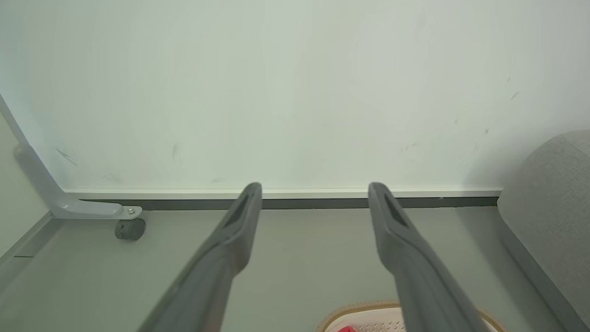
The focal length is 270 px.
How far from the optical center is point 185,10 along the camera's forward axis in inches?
19.87

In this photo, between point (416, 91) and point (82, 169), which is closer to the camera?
point (416, 91)

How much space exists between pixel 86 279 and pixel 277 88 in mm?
591

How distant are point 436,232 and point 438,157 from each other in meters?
0.20

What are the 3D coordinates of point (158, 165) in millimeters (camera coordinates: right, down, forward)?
(-338, -1, 693)

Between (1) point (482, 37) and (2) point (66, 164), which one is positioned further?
(2) point (66, 164)

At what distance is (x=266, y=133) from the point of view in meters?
0.64

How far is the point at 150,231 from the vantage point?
27.99 inches

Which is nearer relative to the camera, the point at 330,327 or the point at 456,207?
the point at 330,327

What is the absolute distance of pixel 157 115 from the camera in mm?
618

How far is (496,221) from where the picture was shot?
0.69 metres

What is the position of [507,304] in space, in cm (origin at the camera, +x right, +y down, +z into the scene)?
(45.4, 29.5, 51.2)

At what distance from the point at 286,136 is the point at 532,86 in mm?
569

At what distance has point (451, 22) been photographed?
504 millimetres

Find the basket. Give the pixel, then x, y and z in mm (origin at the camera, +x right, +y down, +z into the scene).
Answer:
[357,317], at (95, 231, 389)

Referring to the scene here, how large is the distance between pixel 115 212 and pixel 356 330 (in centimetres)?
58.8

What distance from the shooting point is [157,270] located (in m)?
0.61

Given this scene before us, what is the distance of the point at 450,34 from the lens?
51.5 cm
